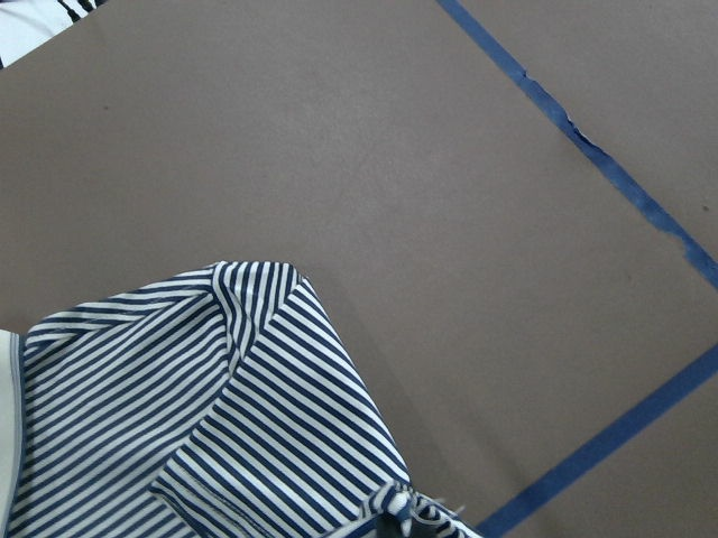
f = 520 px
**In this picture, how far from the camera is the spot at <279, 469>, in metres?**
0.24 metres.

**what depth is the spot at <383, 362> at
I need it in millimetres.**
265 millimetres.

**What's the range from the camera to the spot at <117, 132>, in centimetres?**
33 centimetres.

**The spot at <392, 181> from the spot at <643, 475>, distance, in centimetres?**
19 centimetres.

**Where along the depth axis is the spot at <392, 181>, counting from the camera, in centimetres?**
30 centimetres.

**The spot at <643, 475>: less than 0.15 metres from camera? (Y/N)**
N.

